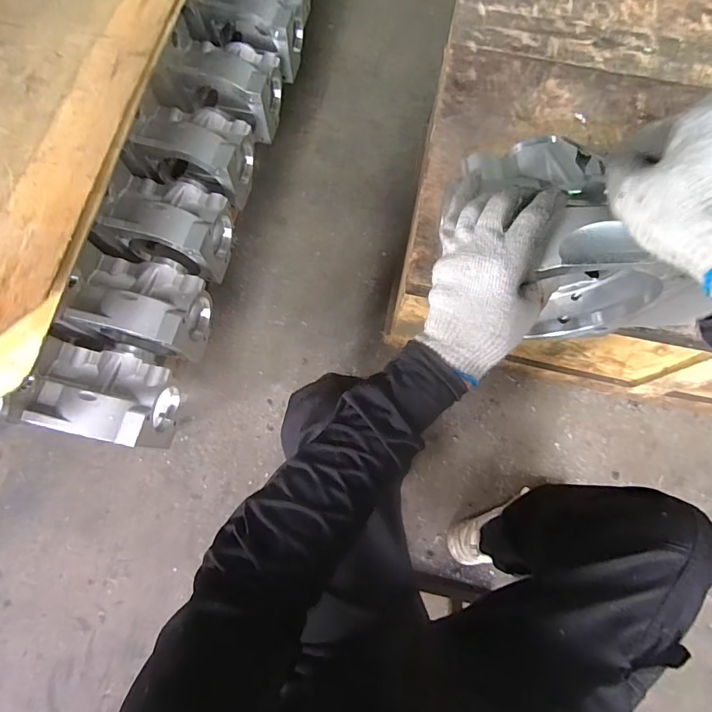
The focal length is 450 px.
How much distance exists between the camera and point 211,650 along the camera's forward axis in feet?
0.898

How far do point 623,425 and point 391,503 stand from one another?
2.273 feet

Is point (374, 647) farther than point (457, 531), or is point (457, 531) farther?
point (457, 531)

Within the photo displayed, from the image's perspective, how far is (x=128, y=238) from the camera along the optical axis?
779 mm

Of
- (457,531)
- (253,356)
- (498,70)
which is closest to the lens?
(498,70)

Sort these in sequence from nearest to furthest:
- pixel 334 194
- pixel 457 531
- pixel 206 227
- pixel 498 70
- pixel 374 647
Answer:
pixel 374 647
pixel 498 70
pixel 206 227
pixel 457 531
pixel 334 194

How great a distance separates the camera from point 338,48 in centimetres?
121.6

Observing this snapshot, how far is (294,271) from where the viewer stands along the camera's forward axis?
107.4cm

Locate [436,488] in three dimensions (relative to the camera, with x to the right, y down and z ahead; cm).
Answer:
(16.9, 28.0, 94.6)

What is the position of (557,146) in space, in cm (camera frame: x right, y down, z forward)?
(18.9, -19.7, 42.2)

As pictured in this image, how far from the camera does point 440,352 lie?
1.145 ft

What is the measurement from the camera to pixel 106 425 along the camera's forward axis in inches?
26.26

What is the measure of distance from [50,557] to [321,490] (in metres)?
0.891

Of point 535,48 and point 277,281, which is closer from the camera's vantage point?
point 535,48

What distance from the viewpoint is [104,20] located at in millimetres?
599

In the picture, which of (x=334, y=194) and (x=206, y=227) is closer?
(x=206, y=227)

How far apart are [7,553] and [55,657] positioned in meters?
0.229

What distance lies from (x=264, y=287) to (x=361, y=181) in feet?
1.202

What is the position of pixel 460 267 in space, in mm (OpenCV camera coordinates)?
(78, -66, 336)

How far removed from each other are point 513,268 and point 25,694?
43.34 inches

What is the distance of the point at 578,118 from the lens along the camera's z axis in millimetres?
593

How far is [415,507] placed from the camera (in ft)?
3.058

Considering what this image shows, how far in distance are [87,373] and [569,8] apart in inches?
35.46
